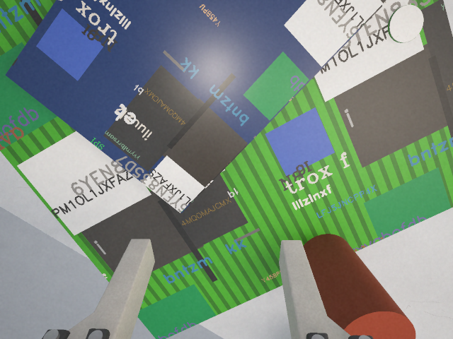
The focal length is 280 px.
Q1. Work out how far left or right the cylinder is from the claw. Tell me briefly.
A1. Probably 77 millimeters right.

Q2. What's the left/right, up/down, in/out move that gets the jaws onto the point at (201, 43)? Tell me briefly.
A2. I'd say 11 millimeters left, 87 millimeters up and 69 millimeters forward.

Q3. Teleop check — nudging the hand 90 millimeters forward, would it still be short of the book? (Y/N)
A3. N

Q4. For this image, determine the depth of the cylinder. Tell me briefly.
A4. Estimated at 159 millimeters.

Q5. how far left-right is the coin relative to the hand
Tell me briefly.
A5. 111 millimeters right, roughly.

